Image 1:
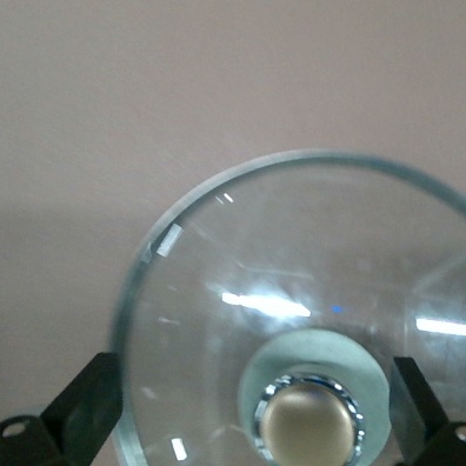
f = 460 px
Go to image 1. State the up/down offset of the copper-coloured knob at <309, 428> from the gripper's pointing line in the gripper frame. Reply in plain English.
Approximately 2.6 centimetres down.
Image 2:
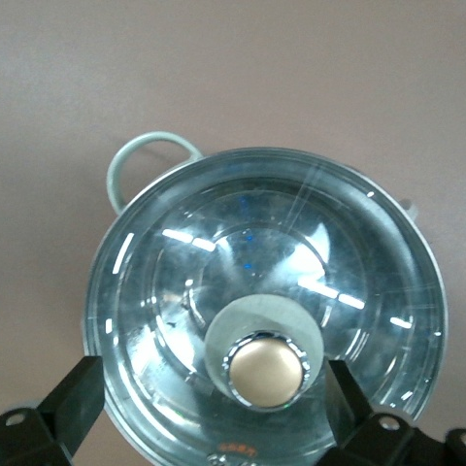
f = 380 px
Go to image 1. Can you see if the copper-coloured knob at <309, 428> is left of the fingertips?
no
